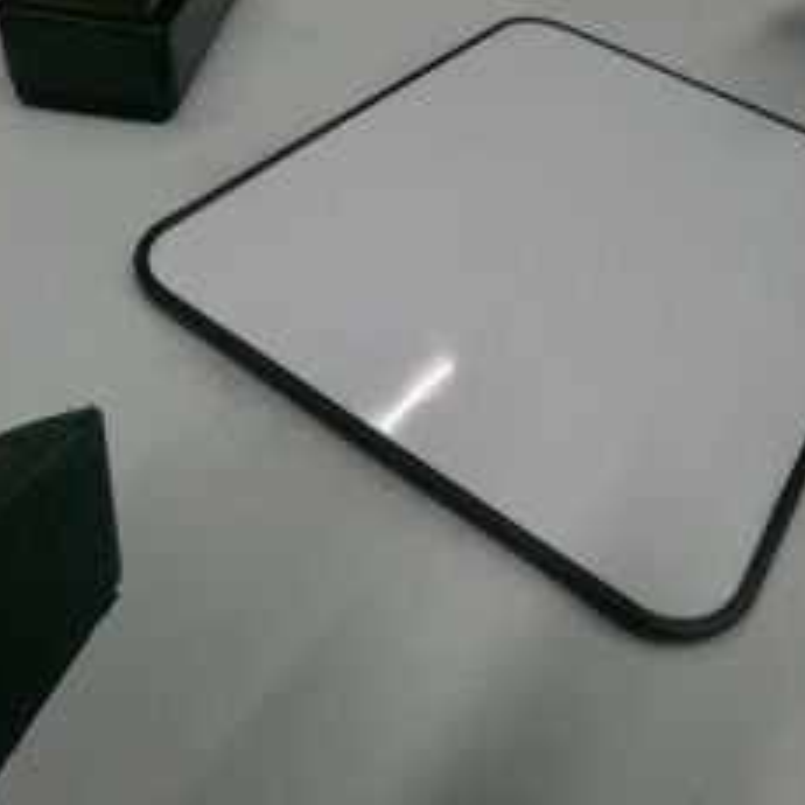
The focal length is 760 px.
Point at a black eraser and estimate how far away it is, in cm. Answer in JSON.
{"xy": [110, 26], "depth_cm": 21.0}
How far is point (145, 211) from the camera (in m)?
0.20
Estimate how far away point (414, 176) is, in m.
0.22
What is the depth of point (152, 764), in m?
0.12
